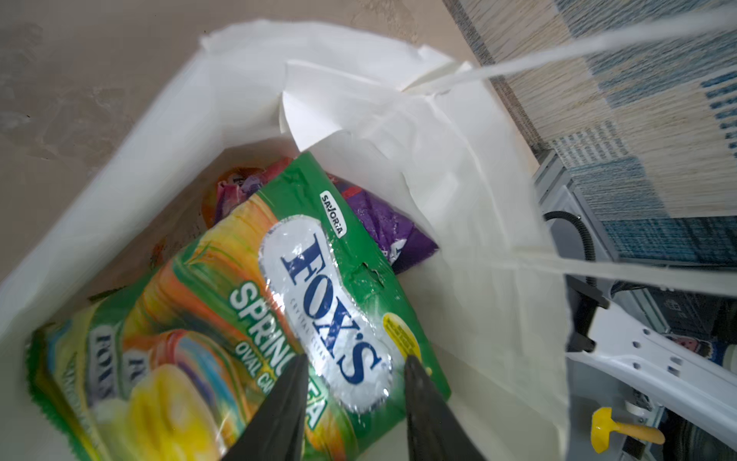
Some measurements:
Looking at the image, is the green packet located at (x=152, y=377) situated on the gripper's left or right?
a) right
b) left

b)

